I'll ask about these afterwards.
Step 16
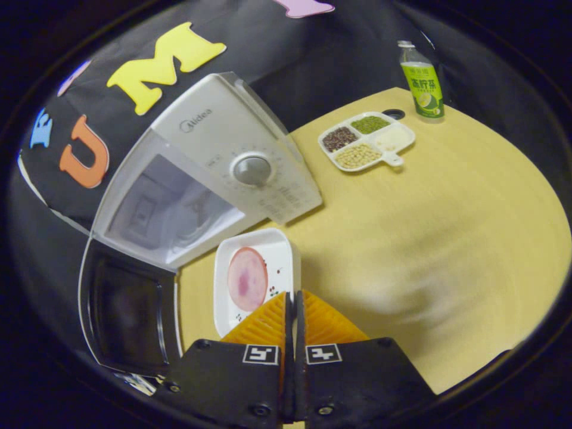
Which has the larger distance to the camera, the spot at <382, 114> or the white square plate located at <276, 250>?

spot at <382, 114>

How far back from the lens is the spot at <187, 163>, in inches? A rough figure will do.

8

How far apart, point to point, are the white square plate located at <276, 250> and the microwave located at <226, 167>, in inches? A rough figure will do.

5

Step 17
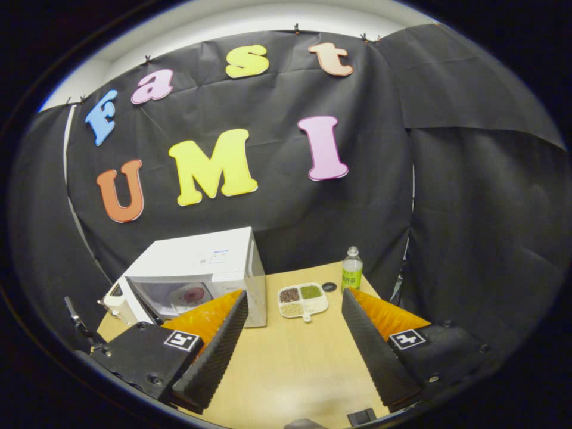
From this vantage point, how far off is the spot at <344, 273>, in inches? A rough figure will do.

21

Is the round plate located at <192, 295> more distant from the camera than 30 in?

no

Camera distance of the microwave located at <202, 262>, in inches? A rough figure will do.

18

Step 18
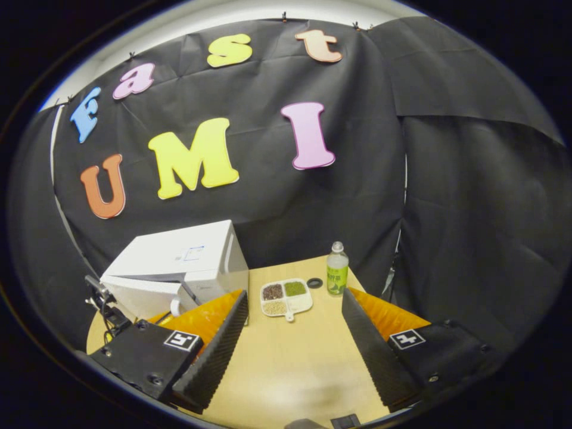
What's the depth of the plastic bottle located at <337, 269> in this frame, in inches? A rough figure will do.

19

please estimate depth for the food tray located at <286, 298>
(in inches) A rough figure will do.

21

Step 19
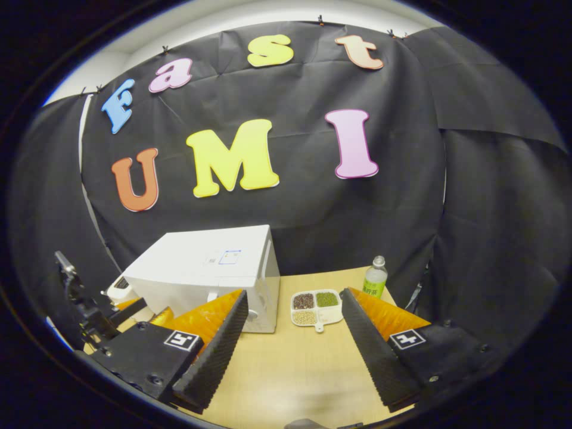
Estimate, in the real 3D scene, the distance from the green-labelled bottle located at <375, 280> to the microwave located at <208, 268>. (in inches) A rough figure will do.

16

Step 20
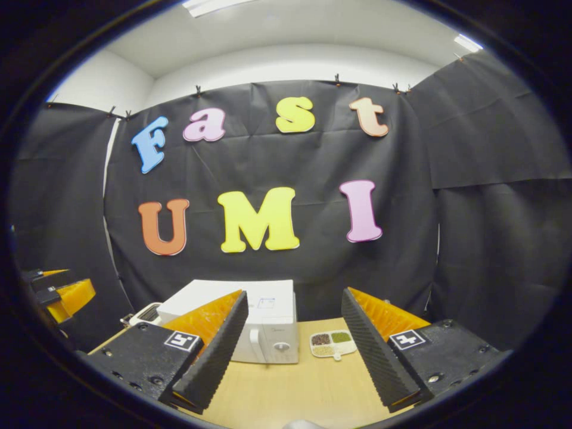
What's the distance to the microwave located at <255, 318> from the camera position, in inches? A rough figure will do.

16

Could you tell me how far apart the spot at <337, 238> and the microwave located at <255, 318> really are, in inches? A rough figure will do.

21

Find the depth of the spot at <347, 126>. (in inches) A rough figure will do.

32

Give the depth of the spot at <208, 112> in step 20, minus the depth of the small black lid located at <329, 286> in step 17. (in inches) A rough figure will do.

8

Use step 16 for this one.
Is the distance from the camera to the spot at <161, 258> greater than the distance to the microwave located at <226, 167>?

yes

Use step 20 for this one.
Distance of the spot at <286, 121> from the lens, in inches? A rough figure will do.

33

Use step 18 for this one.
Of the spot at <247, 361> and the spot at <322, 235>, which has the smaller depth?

spot at <247, 361>

